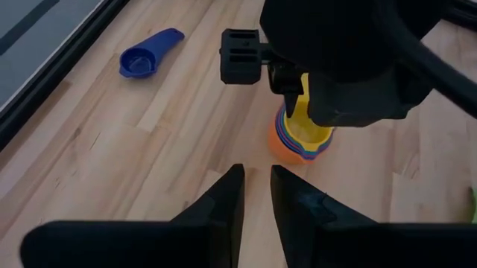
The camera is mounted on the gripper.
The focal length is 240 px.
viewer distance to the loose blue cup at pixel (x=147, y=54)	37.7 cm
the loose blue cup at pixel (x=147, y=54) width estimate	4.8 cm
